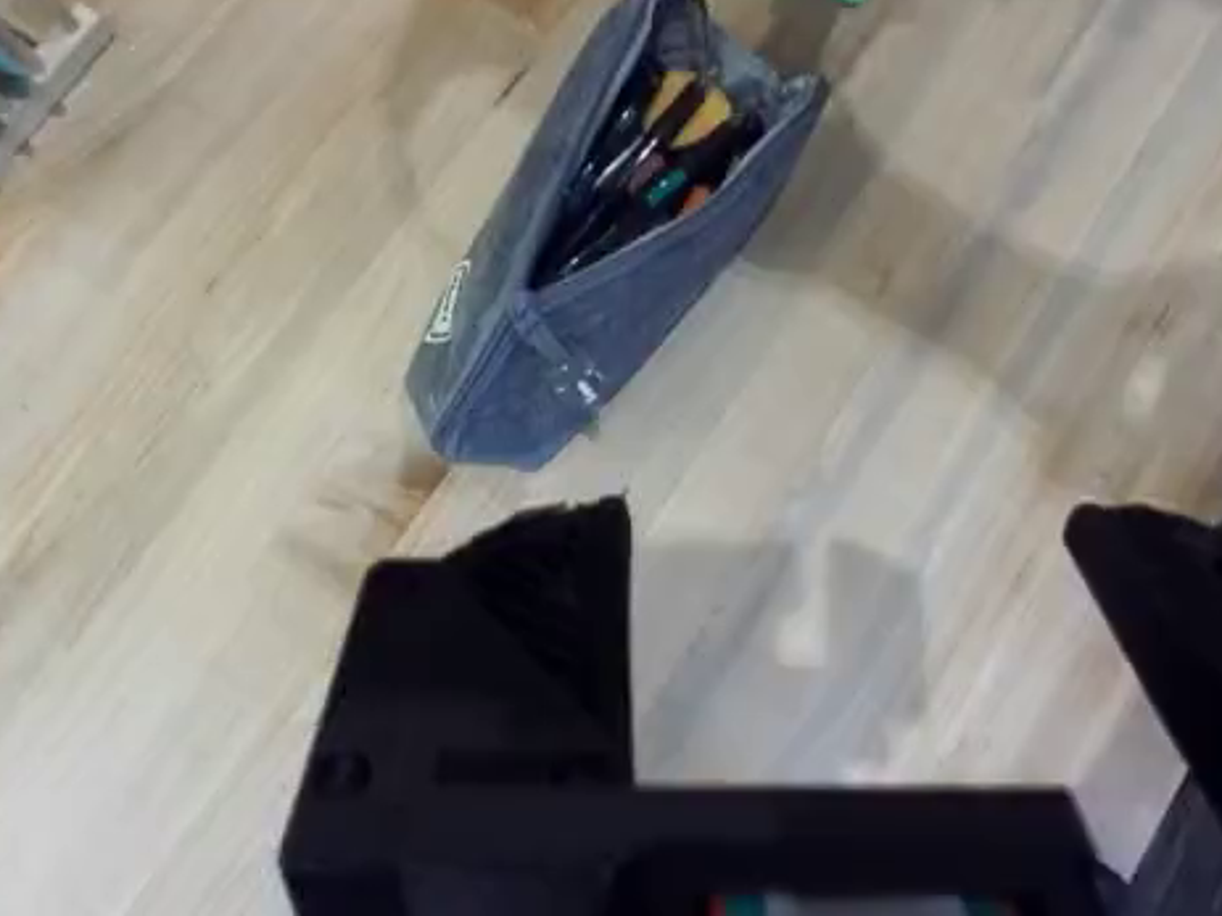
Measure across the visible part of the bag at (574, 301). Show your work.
True size ≈ 23.1 cm
Edge pixels: (481, 460), (730, 36)
Apparent size = sqrt((730 - 481)^2 + (460 - 36)^2) = 492 px
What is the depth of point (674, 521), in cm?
44.9
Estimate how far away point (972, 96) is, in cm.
49.6
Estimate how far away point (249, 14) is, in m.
0.483
